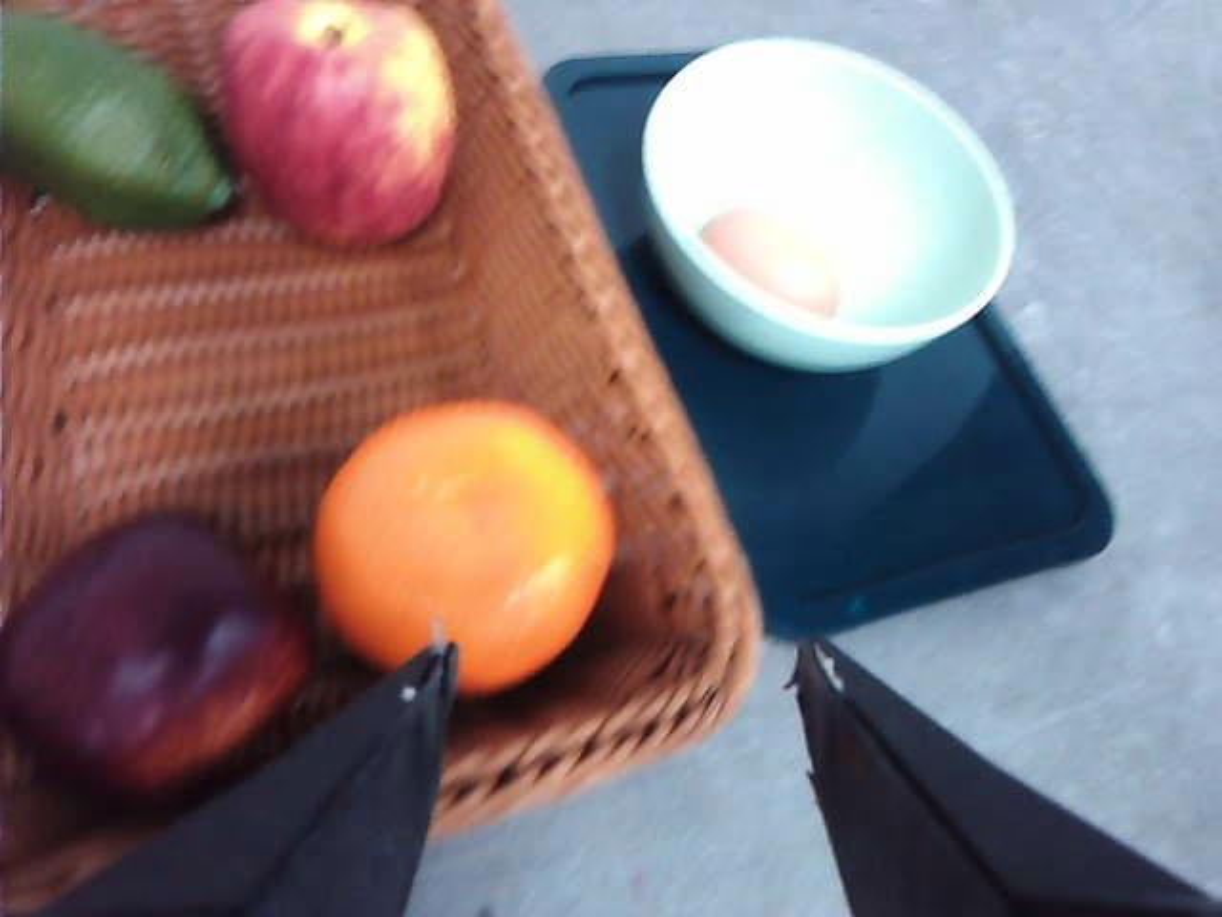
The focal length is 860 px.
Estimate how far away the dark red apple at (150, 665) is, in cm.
18.4
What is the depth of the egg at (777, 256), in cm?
35.6
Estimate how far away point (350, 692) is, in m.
0.24
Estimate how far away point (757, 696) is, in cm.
28.1
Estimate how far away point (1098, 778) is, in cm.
29.7
